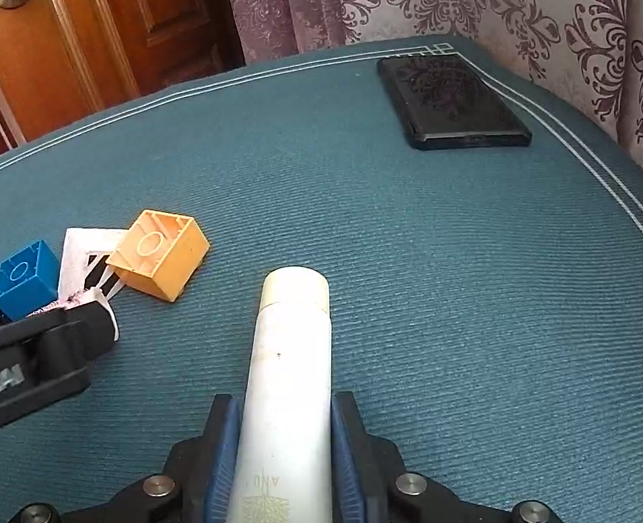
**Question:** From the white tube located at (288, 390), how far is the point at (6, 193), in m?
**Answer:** Roughly 0.362 meters

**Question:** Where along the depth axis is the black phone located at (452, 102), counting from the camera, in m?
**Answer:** Roughly 0.258 meters

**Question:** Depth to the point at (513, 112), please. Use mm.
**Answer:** Roughly 241 millimeters

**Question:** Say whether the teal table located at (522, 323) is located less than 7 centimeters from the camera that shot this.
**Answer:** No

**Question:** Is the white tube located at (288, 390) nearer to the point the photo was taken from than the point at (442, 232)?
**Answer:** Yes

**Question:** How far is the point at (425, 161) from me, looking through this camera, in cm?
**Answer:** Roughly 22.1 centimeters

